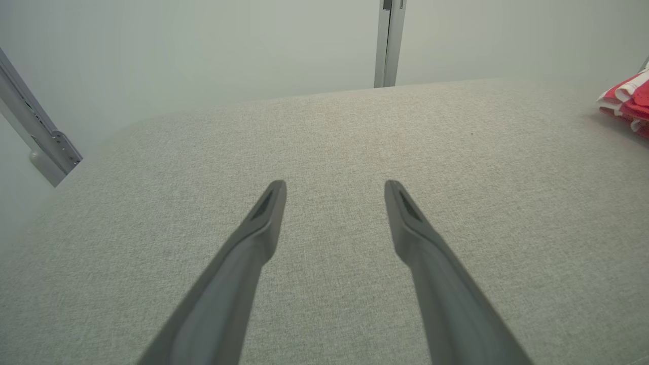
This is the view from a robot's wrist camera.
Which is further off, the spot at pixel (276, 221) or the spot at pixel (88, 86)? spot at pixel (88, 86)
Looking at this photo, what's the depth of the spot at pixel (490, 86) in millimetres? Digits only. 460
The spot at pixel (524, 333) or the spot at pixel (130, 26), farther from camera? spot at pixel (130, 26)
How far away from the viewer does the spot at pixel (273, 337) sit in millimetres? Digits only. 166
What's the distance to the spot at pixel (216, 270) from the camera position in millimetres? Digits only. 64
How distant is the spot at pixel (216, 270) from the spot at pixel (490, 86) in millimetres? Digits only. 556
